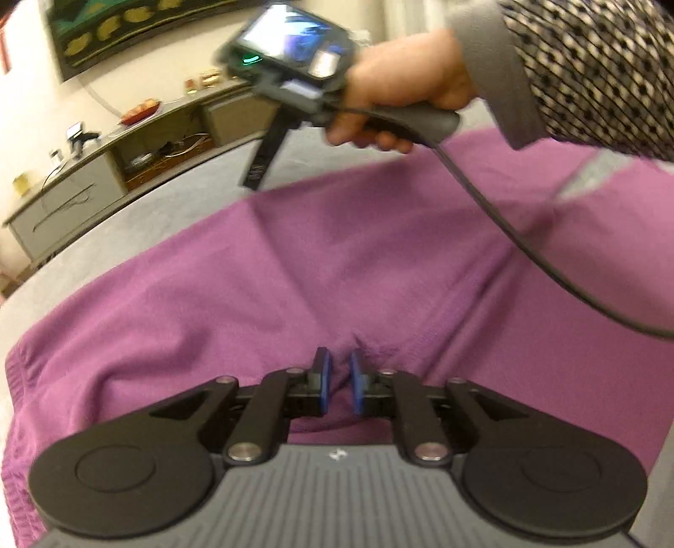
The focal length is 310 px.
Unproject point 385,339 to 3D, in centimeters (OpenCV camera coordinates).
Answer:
(2.7, 3.3, 18.4)

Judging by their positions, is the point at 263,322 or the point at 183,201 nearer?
the point at 263,322

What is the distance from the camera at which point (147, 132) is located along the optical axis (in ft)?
3.963

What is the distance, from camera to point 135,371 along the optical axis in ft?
0.590

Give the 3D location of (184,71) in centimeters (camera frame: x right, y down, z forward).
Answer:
(-80.1, -109.7, 119.1)

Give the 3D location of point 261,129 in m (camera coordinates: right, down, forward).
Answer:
(-0.367, -0.725, 1.312)

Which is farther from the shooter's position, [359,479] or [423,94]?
[423,94]

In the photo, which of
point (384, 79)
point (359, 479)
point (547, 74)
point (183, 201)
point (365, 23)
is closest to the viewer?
point (359, 479)

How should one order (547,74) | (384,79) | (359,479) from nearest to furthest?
(359,479) < (547,74) < (384,79)

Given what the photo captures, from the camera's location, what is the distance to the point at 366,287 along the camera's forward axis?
212 millimetres

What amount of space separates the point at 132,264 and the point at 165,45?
61.89 inches

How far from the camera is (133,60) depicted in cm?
99.1

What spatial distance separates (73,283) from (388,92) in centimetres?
41.1

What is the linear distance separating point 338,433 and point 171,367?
0.398ft

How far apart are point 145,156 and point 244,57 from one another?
4.738 feet

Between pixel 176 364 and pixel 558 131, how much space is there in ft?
1.003

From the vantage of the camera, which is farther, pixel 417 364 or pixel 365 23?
pixel 365 23

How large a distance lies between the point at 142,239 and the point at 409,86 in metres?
0.333

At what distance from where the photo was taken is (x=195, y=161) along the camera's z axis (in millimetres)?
1246

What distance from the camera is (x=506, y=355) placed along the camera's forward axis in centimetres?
16.7

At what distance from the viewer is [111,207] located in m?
1.112

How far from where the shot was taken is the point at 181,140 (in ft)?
4.364

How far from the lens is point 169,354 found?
0.184m
